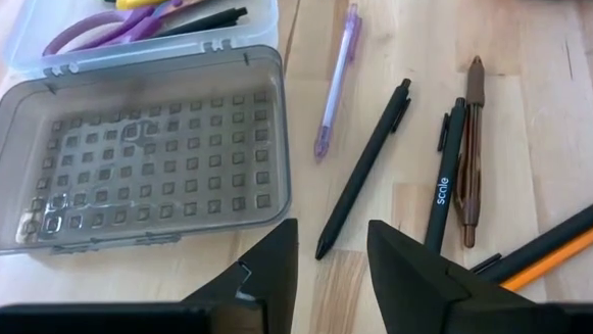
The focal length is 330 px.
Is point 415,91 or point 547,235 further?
point 415,91

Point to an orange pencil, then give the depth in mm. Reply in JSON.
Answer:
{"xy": [576, 243], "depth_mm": 182}

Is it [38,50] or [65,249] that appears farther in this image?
[38,50]

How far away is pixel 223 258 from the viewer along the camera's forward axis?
0.212 m

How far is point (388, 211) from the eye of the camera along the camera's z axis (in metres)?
0.210

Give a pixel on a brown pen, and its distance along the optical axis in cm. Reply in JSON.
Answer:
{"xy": [472, 142], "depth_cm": 21.7}

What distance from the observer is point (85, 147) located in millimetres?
257

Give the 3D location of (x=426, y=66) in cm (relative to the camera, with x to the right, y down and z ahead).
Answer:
(9.9, -7.6, 25.1)

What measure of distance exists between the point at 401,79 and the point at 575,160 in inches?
4.93

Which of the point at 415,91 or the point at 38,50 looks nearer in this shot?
the point at 415,91

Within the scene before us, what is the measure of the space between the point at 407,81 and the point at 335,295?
0.159 metres

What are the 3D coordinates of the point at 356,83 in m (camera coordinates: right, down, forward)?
(0.046, -0.064, 0.253)

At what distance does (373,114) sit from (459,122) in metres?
0.058

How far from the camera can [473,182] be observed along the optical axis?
205 millimetres

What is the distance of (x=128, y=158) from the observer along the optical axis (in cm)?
24.7

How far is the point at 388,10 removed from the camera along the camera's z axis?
27.9 centimetres

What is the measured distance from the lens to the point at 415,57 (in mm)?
256

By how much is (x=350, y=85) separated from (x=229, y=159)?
0.107 metres

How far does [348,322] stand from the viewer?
0.187 m

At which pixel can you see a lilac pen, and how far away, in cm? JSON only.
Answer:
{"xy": [338, 76], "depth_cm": 25.8}

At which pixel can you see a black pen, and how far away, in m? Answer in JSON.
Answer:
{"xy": [366, 168], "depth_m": 0.219}
